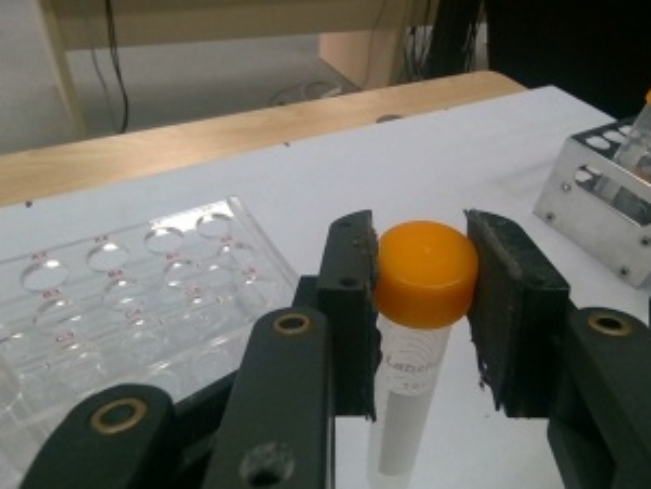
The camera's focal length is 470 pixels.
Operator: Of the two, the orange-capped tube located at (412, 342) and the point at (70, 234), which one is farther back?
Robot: The point at (70, 234).
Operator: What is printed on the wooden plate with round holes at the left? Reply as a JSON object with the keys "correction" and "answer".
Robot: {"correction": "The plate with round holes is clear, see-through plastic, not wood.", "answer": "Small red labels by the holes"}
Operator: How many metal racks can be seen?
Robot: There is one metal rack in view.
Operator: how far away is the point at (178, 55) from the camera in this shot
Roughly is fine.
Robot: 2190 mm.
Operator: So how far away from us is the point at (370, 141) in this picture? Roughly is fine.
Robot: 445 mm.
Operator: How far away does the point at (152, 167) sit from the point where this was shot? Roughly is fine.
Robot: 417 mm.
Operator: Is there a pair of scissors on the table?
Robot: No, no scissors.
